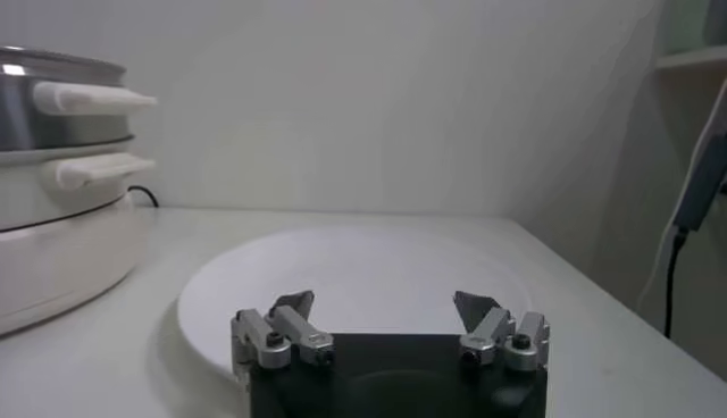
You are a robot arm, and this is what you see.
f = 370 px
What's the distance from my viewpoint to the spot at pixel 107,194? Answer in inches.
14.2in
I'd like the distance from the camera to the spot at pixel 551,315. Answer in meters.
0.365m
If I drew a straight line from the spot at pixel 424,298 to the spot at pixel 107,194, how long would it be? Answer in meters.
0.330m
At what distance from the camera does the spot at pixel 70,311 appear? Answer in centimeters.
34.0cm
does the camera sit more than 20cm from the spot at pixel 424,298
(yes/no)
yes
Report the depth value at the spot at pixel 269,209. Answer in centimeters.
67.9cm
